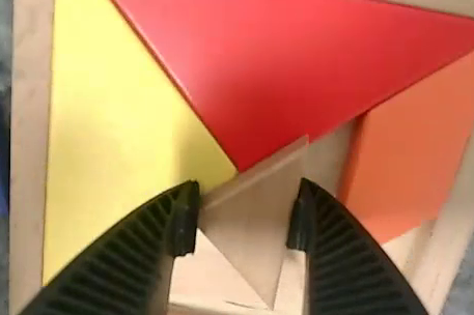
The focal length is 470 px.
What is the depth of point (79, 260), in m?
0.092
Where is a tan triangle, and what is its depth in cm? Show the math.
Position in the image: (244, 218)
Edge pixels: (203, 204), (288, 222)
Size in pixels = sqrt((288 - 203)^2 + (222 - 204)^2) = 87 px
Real size: about 2.3 cm
Distance from the camera = focal length * real size / size in pixels = 470 * 2.3 / 87 = 12.4 cm
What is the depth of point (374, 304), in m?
0.086
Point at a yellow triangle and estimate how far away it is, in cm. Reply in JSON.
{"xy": [129, 140], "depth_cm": 12.3}
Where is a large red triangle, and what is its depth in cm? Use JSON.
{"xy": [274, 60], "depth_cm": 11.4}
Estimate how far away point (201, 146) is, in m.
0.122
